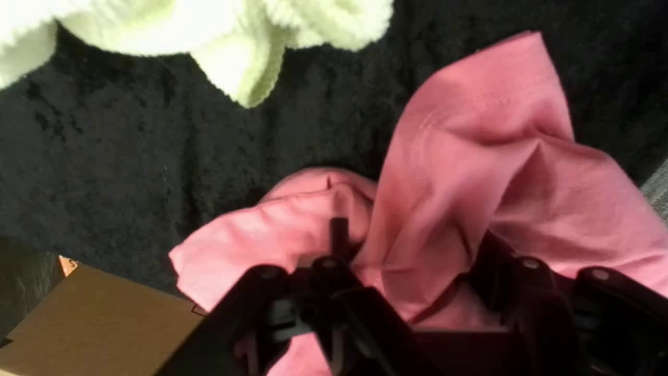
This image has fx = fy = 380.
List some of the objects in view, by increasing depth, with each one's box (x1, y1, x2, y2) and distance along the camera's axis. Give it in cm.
pale yellow towel: [0, 0, 392, 108], 10.6 cm
brown cardboard box: [0, 265, 202, 376], 58.9 cm

